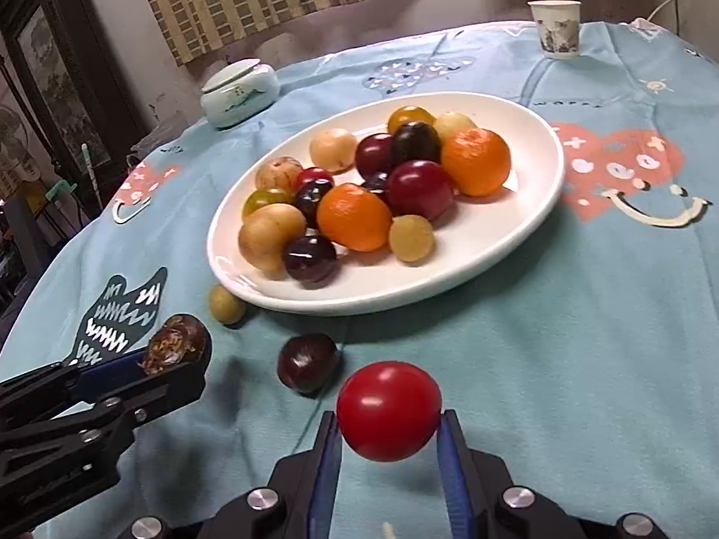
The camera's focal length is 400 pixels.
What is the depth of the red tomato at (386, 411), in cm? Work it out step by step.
Actual span: about 3.1 cm
Edges: (335, 411), (442, 411)
Apparent span = 442 - 335 = 107 px
Depth = focal length * actual span / apparent span = 400 * 3.1 / 107 = 11.6 cm
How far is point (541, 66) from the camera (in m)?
0.40
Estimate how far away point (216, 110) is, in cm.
53.2
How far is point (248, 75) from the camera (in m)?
0.51
